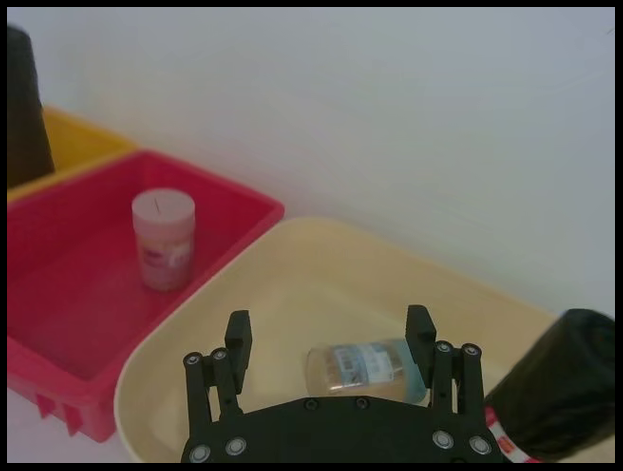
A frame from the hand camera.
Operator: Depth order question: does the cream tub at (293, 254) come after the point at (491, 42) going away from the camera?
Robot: yes
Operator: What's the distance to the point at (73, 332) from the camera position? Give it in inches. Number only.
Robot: 10.5
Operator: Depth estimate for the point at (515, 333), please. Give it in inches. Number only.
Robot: 11.6
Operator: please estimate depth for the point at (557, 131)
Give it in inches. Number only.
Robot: 11.0
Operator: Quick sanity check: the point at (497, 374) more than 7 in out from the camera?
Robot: yes
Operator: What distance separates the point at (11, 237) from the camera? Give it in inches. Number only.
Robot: 11.1
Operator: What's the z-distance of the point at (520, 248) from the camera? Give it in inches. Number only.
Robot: 13.2
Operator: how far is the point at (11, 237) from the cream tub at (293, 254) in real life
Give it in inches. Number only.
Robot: 8.6
